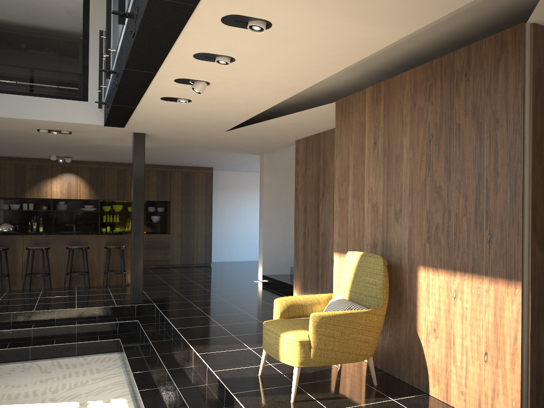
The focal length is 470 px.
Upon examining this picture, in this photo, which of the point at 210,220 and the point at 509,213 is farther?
the point at 210,220

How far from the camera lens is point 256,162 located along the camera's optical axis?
37.8 ft

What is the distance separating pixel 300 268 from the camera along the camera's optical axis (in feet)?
25.5

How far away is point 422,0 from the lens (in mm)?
2745

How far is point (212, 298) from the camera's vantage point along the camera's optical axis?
795cm

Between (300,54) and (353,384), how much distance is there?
2756 mm

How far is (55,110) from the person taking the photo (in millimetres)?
6599

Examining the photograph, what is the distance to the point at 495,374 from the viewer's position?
10.5 feet

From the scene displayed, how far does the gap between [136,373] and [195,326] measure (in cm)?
95

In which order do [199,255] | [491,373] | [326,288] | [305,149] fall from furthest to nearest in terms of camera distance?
[199,255] → [305,149] → [326,288] → [491,373]

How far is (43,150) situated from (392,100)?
7968 mm

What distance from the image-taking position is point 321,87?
5.83 meters

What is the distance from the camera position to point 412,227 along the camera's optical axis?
4.00m

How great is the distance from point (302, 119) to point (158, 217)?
7597 millimetres

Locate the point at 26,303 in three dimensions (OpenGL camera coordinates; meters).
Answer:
(-3.80, -1.44, -7.29)

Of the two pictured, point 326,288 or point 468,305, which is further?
point 326,288

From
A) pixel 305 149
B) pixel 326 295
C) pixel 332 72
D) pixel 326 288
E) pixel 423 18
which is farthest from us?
pixel 305 149

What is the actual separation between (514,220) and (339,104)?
254 cm

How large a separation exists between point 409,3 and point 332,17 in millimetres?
473

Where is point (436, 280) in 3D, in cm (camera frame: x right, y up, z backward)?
(130, -55, -372)

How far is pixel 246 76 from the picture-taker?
4.31 m

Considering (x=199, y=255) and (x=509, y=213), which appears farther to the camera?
(x=199, y=255)

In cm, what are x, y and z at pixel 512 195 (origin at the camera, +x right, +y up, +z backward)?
(158, 10, -309)
